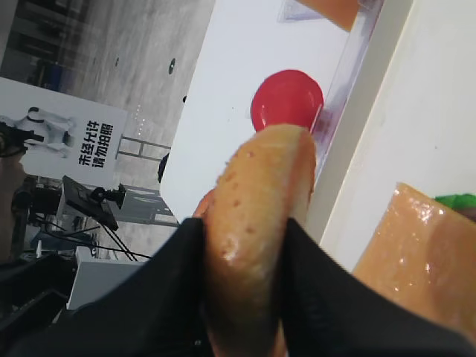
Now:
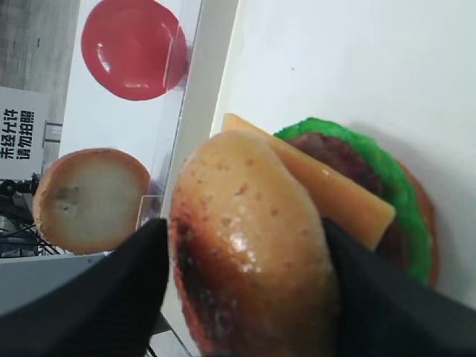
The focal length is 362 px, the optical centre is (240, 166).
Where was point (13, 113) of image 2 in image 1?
[95, 125]
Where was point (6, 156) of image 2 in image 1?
[83, 162]
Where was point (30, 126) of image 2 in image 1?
[108, 138]
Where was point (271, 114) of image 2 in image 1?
[409, 178]
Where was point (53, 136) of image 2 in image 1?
[126, 149]
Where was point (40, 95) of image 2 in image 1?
[119, 111]
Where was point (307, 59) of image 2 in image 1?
[450, 141]
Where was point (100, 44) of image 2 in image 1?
[263, 106]
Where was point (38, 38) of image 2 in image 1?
[117, 57]
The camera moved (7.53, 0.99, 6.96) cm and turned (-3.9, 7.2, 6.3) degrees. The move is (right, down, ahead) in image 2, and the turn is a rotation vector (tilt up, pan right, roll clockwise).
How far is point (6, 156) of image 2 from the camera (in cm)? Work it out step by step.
Match in image 1: (83, 162)
Lens distortion: small
Without the rotation = (83, 162) rotated by (3.9, -7.2, -6.3) degrees = (24, 157)
Parallax in x = 24 - 6 = 18 px
Pixels from centre = 24 - 240 = -216 px
Depth = (focal length × move right - pixels from centre × move ahead) / parallax = (362 × 7.53 - (-216) × 6.96) / 18 = (2725.86 - (-1503.36)) / 18 = 4229.22 / 18 = 235.0 cm
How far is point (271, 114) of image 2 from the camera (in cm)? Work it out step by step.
Match in image 1: (409, 178)
Lens distortion: small
Without the rotation = (409, 178) rotated by (3.9, -7.2, -6.3) degrees = (356, 138)
Parallax in x = 356 - 271 = 85 px
Pixels from centre = 356 - 240 = 116 px
Depth = (focal length × move right - pixels from centre × move ahead) / parallax = (362 × 7.53 - 116 × 6.96) / 85 = (2725.86 - 807.36) / 85 = 1918.5 / 85 = 22.6 cm
